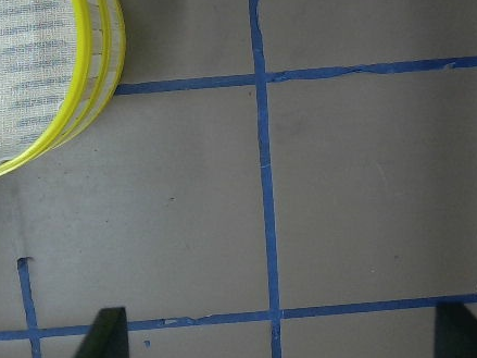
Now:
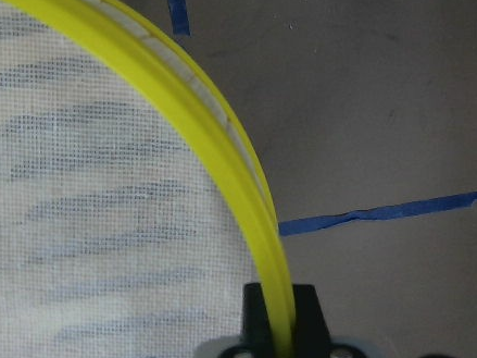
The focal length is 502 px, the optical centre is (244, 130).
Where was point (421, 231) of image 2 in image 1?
[406, 84]
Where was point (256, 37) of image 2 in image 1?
out of view
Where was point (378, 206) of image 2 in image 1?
[376, 63]
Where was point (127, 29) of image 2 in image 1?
moved
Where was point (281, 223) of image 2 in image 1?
[306, 69]
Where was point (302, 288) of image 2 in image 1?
on the gripper
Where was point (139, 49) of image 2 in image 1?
moved
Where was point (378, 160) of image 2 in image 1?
[378, 29]
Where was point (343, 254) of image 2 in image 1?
[349, 97]
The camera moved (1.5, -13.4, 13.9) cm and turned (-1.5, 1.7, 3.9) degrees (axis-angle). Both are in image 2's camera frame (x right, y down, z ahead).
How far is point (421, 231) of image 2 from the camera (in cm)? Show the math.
Same point in image 1: (406, 84)
Lens distortion: small
Without the rotation = (406, 84) rotated by (1.5, -1.7, -3.9) degrees = (386, 61)
Disparity in y = 61 - 231 = -170 px
Pixels from centre = 61 - 130 = -69 px
Depth = (focal length * move down - pixels from centre * move ahead) / disparity = (502 * (-13.4) - (-69) * 13.9) / (-170) = (-6726.8 - (-959.1)) / (-170) = -5767.7 / (-170) = 33.9 cm
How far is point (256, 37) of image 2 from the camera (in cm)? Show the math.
Same point in image 1: out of view, so can't triangulate
Estimated depth ≈ 30.9 cm
